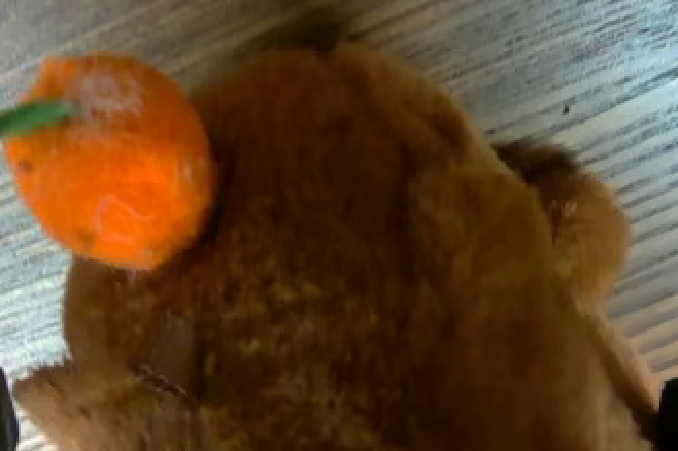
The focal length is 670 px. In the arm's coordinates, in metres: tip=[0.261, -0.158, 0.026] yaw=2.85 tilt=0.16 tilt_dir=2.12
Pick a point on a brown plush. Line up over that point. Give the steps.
Brown plush: pixel (365, 371)
Going straight down, the gripper lands at: (321, 239)
Error right in the picture ≈ 0.002 m
Error up in the picture ≈ 0.019 m (measured in the arm's xy plane; from this camera angle, the point appears below the landing spot)
Picture right, in the arm's axes = (cos(yaw), sin(yaw)) = (cos(2.85), sin(2.85)) = (-0.958, 0.287)
Picture up, in the arm's axes = (-sin(yaw), cos(yaw)) = (-0.287, -0.958)
Move = error right × picture right + error up × picture up = 0.002 × (-0.958, 0.287) + 0.019 × (-0.287, -0.958) = (-0.007, -0.018) m
New position = tip + move = (0.261, -0.158) + (-0.007, -0.018) = (0.254, -0.176) m
Distance to move = √((-0.007)² + (-0.018)²) = 0.019 m
Lined up before the move (within 0.02 m)? 0.019 < 0.02, so yes
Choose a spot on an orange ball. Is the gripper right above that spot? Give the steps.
Orange ball: pixel (114, 176)
Going straight down, the gripper lands at: (321, 239)
Error right in the picture ≈ -0.024 m
Error up in the picture ≈ 0.040 m
Picture right, in the arm's axes = (cos(yaw), sin(yaw)) = (cos(2.85), sin(2.85)) = (-0.958, 0.287)
Picture up, in the arm's axes = (-sin(yaw), cos(yaw)) = (-0.287, -0.958)
Move = error right × picture right + error up × picture up = -0.024 × (-0.958, 0.287) + 0.040 × (-0.287, -0.958) = (0.012, -0.045) m
New position = tip + move = (0.261, -0.158) + (0.012, -0.045) = (0.273, -0.203) m
Distance to move = √(0.012² + (-0.045)²) = 0.047 m
Lined up (within 0.02 m)? 0.047 ≥ 0.02, so no
